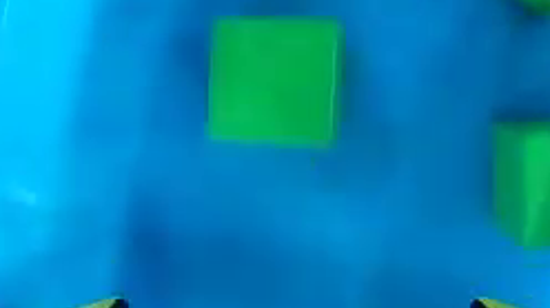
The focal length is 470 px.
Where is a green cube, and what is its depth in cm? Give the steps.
Position in the image: (273, 78)
Opposite edges: (211, 81), (338, 81)
Size in the image = 338 - 211 = 127 px
Actual size: about 2.9 cm
Distance from the camera = focal length * actual size / size in the image = 470 * 2.9 / 127 = 10.7 cm
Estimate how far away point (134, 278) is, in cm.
14.9
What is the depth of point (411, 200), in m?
0.136
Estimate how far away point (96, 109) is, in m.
0.121
